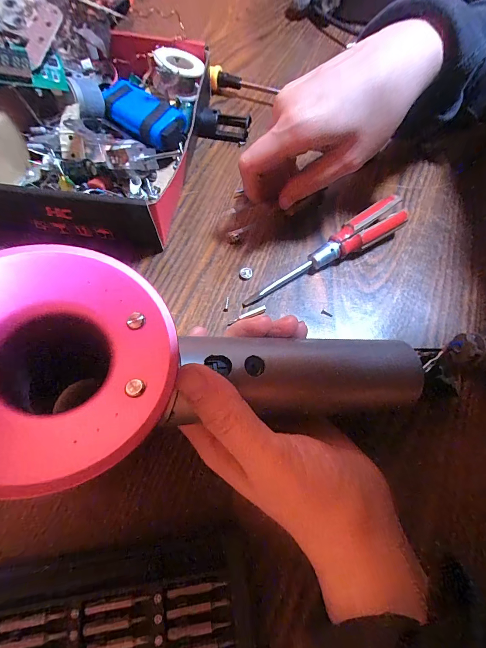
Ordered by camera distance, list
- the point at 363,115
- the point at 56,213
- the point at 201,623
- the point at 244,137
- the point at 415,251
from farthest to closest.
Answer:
the point at 244,137, the point at 415,251, the point at 56,213, the point at 363,115, the point at 201,623

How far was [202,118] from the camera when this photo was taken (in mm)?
298

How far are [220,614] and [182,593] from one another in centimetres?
1.9

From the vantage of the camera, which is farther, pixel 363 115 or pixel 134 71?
pixel 134 71

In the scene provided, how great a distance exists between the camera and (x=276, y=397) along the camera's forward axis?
0.146 meters

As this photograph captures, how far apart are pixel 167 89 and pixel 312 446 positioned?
0.297m

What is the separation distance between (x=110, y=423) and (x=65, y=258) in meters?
0.059

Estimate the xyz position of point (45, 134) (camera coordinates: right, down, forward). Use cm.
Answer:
(-15.5, -14.8, 25.3)

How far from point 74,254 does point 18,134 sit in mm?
213

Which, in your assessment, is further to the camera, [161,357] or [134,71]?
[134,71]

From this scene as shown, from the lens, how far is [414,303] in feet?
0.761

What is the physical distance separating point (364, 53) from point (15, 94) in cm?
23.6

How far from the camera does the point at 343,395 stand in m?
0.156

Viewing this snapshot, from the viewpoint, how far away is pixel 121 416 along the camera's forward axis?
9.9 cm

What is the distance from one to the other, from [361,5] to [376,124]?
1.009 feet

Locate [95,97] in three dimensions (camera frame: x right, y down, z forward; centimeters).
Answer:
(-11.9, -18.3, 26.1)

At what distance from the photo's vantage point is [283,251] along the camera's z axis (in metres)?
0.248

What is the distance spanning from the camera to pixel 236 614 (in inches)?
5.60

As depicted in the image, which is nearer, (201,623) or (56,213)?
(201,623)

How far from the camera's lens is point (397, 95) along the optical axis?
0.186m

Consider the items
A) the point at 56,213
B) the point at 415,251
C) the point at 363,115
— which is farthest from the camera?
the point at 415,251

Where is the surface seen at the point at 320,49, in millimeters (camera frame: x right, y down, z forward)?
(93, -328, 386)

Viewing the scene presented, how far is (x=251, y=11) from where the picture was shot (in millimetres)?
401
